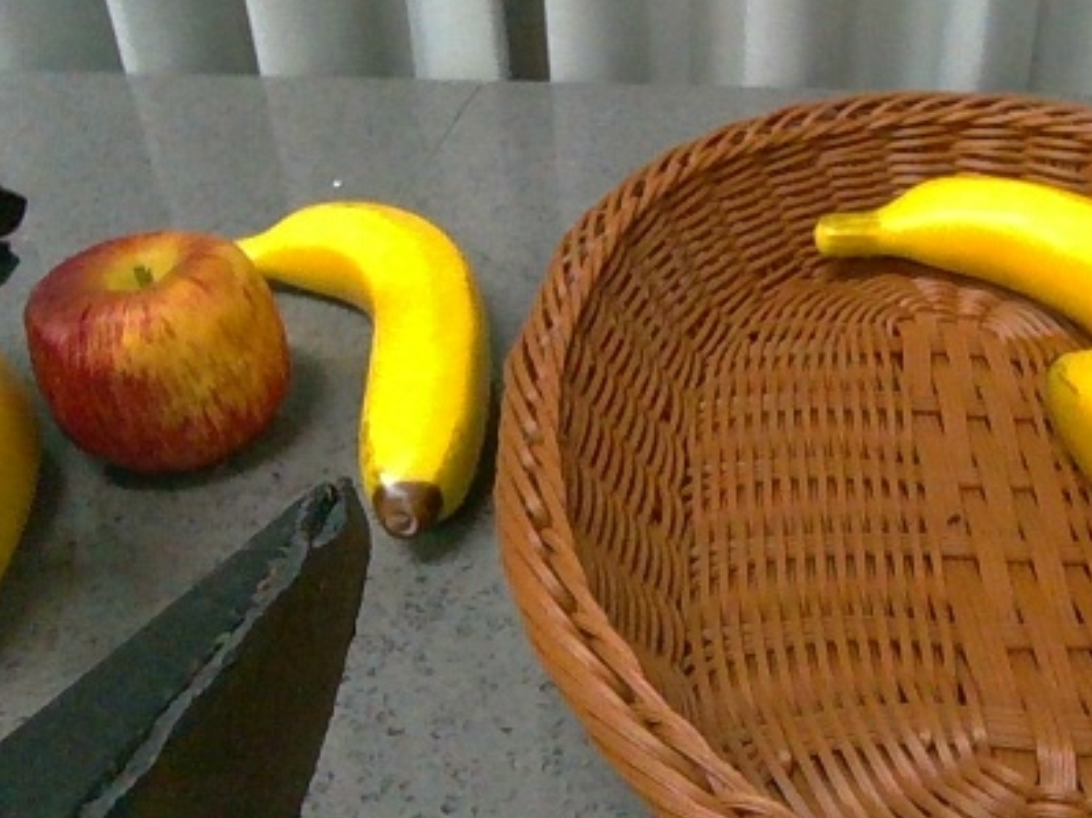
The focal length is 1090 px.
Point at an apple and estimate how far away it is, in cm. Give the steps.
Position in the image: (157, 343)
Opposite edges: (121, 238), (198, 469)
Apparent size = sqrt((198 - 121)^2 + (469 - 238)^2) = 243 px
Actual size ≈ 7.6 cm
Depth = focal length * actual size / apparent size = 1090 * 7.6 / 243 = 34.1 cm
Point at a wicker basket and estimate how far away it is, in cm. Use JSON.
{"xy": [827, 589], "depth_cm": 28.4}
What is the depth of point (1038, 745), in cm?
24.4
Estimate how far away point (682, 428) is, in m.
0.336
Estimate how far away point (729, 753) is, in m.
0.241
